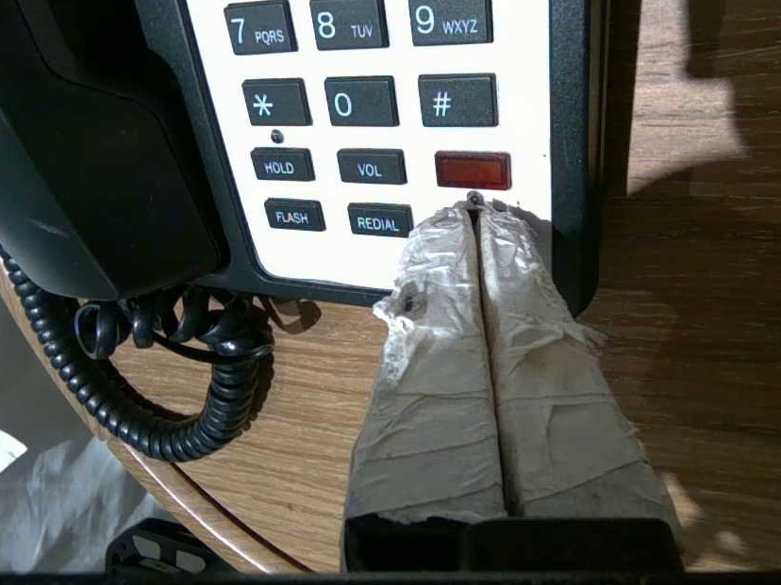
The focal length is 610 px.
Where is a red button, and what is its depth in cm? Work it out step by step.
Pixel: (473, 170)
Edge pixels: (435, 169), (510, 171)
Span in pixels = sqrt((510 - 435)^2 + (171 - 169)^2) = 75 px
Actual span: about 1.4 cm
Distance from the camera = focal length * actual span / span in pixels = 610 * 1.4 / 75 = 11.4 cm
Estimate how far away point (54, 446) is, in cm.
60.6
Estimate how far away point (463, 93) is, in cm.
10.7
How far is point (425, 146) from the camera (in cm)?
11.5
